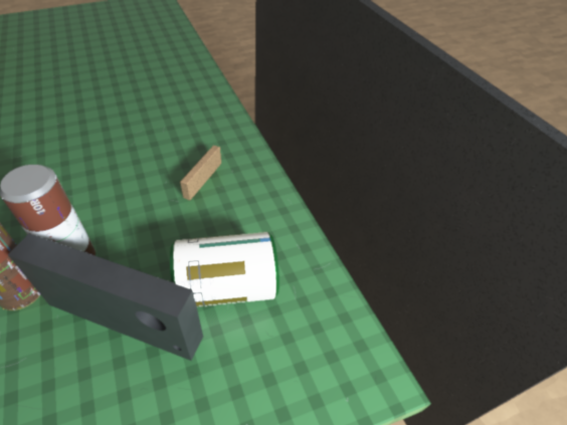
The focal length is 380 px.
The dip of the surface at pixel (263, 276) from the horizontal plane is 52 deg.
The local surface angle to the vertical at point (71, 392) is 90 deg.
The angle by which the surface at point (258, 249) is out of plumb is 83 deg.
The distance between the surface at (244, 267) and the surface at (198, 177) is 20.3 cm.
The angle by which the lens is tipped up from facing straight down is 43 deg.
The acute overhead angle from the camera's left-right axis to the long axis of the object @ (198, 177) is 66 deg.
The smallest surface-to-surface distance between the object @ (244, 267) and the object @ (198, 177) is 11.2 cm.
